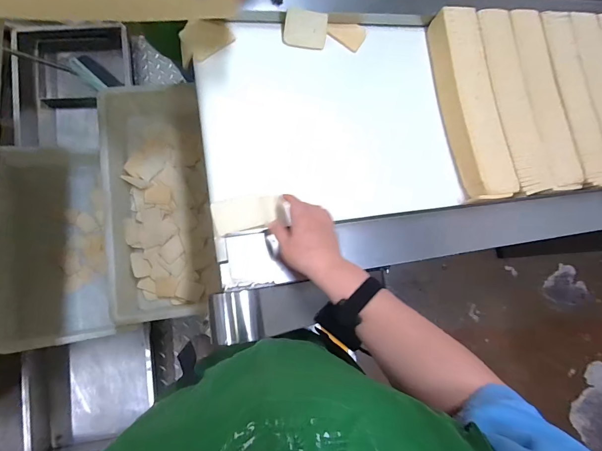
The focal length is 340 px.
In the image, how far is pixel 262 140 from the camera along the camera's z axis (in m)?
0.635

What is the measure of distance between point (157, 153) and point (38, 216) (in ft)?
1.624

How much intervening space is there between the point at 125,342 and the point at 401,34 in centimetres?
142.1

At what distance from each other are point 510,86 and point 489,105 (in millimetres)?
62

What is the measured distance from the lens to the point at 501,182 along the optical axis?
2.002 ft

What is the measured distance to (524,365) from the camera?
1.838 metres

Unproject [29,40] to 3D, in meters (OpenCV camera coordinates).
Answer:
(-1.059, -0.722, 1.362)

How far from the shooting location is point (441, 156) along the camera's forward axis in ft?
2.184

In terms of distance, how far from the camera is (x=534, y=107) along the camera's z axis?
0.639 metres

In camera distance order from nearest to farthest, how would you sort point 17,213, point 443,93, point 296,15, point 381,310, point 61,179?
1. point 381,310
2. point 296,15
3. point 443,93
4. point 17,213
5. point 61,179

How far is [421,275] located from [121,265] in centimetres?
109.5

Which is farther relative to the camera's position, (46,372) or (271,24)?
(46,372)

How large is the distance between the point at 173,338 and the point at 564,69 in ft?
4.599

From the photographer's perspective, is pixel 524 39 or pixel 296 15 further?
pixel 524 39

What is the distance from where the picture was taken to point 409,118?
2.257ft

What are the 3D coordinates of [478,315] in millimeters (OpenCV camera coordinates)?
(878, 443, 1688)

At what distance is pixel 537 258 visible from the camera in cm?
167.2

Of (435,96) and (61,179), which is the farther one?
(61,179)

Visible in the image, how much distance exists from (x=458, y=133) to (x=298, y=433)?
0.590 meters

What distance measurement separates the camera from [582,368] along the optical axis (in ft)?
5.743

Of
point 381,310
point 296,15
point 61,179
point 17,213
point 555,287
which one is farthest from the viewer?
point 555,287

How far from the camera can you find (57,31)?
1.380m

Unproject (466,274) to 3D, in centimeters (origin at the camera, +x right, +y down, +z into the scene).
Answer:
(89.3, 26.8, 184.9)
